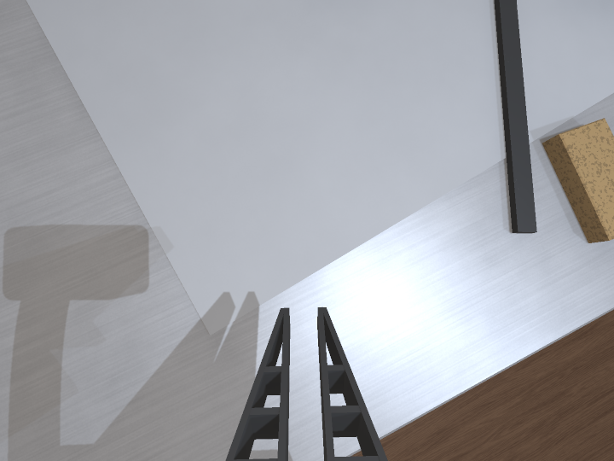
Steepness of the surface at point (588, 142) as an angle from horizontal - 0 degrees
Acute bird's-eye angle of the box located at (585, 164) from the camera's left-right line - 70 degrees
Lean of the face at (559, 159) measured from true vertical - 0 degrees
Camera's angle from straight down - 10 degrees
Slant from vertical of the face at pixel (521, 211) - 90 degrees
